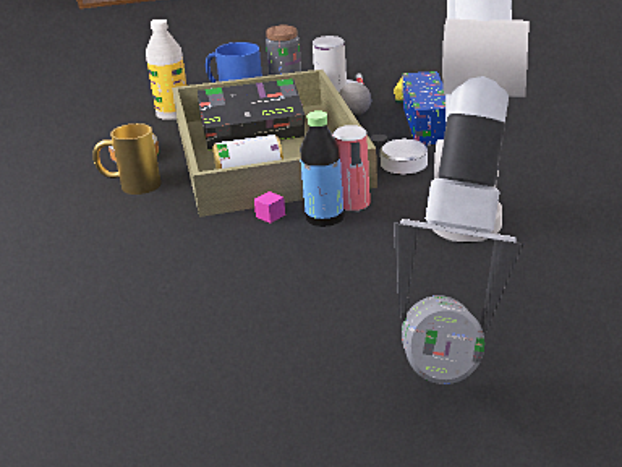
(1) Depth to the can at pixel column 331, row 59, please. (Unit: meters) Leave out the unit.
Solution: 1.82
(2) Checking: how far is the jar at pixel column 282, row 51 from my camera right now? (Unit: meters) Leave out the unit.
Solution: 1.85
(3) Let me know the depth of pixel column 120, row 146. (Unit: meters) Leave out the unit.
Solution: 1.52
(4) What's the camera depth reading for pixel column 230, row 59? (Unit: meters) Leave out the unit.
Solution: 1.82
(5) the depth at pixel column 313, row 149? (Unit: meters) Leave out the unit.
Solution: 1.35
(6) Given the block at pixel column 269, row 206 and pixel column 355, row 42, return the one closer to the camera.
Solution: block at pixel column 269, row 206
